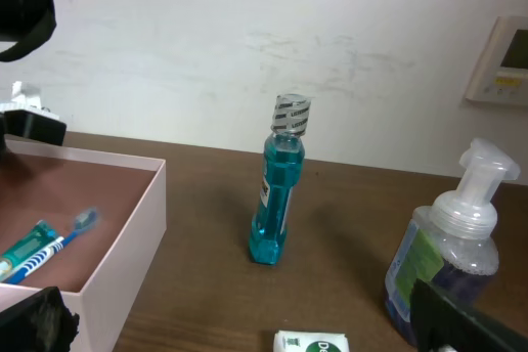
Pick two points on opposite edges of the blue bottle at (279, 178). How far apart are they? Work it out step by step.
Physical size ≈ 17.6 cm
Opposite edges: (265, 263), (293, 94)
Apparent size = sqrt((293 - 265)^2 + (263 - 94)^2) = 171 px
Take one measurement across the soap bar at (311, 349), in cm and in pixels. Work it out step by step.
Physical size ≈ 5.4 cm
Opposite edges: (273, 349), (348, 349)
Apparent size = 348 - 273 = 75 px
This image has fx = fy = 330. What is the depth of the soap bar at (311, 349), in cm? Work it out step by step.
Depth = focal length * physical size / apparent size = 330 * 5.4 / 75 = 23.8 cm
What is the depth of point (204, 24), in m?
0.534
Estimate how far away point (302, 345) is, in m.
0.244
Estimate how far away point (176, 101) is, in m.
0.599
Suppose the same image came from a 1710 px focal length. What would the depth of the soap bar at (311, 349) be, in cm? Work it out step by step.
Depth = focal length * physical size / apparent size = 1710 * 5.4 / 75 = 123.1 cm
